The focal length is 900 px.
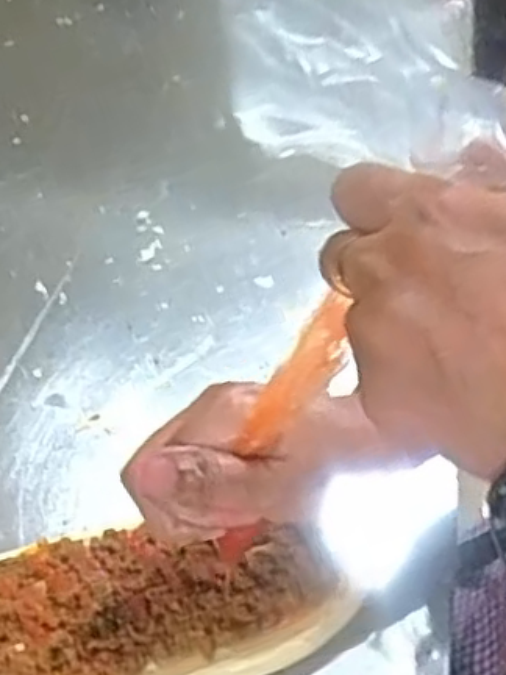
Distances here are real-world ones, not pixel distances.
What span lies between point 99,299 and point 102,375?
0.202 ft

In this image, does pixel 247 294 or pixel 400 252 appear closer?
pixel 400 252

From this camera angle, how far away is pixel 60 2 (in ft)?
2.50

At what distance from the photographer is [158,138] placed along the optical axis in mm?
662

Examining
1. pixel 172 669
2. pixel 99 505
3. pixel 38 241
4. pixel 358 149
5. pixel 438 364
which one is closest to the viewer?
pixel 438 364

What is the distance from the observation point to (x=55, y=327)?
53.8 centimetres

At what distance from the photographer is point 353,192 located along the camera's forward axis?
11.35 inches

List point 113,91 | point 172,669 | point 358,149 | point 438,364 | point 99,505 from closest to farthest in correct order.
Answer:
point 438,364 → point 358,149 → point 172,669 → point 99,505 → point 113,91

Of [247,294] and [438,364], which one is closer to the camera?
[438,364]

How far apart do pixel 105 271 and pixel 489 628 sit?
311 millimetres

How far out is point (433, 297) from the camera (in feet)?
0.80

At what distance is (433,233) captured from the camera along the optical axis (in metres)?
0.25

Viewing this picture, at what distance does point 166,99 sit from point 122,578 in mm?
407

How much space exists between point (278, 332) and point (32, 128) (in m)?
0.26

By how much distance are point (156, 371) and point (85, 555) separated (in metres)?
0.14

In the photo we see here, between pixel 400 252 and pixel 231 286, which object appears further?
pixel 231 286

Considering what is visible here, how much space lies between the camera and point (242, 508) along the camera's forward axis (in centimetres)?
34.4

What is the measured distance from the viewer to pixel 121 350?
0.53 meters

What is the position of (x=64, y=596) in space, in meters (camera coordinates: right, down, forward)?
(-0.084, 0.115, 0.394)

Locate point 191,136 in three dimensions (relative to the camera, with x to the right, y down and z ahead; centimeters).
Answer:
(-4.5, -14.5, 66.2)

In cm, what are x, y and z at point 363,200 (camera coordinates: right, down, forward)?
(3.4, -4.2, 28.4)

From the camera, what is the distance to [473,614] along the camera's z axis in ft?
1.66

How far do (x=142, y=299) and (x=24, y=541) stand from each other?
0.599 ft
